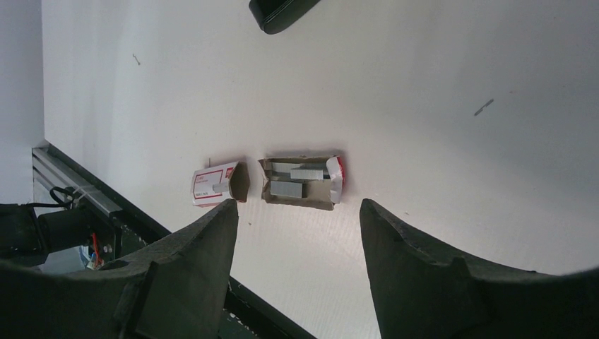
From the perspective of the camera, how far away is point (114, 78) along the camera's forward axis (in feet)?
1.398

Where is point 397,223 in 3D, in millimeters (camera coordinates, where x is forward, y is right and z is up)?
(108, 34, -19)

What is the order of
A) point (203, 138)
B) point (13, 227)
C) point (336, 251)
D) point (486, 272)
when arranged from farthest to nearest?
point (13, 227) → point (203, 138) → point (336, 251) → point (486, 272)

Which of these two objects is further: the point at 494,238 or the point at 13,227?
the point at 13,227

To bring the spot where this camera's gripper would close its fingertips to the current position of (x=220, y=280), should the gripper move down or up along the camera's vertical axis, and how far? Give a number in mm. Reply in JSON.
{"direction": "down", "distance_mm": 25}

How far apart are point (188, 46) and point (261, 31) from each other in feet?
0.350

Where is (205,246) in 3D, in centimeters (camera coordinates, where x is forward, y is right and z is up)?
(9.7, -3.1, -2.5)

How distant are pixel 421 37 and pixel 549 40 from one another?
0.217ft

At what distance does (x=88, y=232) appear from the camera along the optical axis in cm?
48.5

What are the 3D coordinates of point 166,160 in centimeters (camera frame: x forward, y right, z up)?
(37.3, -16.7, 1.1)

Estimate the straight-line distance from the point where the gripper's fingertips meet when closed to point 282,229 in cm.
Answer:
13.3

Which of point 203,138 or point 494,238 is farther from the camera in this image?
point 203,138

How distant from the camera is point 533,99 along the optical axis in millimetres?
163

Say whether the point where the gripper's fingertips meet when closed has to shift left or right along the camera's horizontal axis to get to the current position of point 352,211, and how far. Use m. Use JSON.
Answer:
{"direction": "right", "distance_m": 0.040}

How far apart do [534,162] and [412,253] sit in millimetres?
131

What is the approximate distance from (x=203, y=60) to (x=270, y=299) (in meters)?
0.252

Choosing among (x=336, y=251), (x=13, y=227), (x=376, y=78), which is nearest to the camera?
(x=376, y=78)

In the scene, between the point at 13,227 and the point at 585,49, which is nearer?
the point at 585,49

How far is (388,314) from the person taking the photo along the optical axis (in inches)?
4.04

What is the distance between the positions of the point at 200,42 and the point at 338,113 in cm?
18.1

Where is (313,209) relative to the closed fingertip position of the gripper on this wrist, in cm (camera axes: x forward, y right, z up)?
(10.5, 1.1, -1.6)

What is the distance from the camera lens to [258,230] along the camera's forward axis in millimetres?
294

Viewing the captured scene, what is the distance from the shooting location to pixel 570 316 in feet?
0.125

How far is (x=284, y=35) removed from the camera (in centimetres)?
25.3

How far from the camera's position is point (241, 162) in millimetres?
290

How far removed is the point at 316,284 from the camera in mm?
261

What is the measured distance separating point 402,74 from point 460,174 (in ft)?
0.245
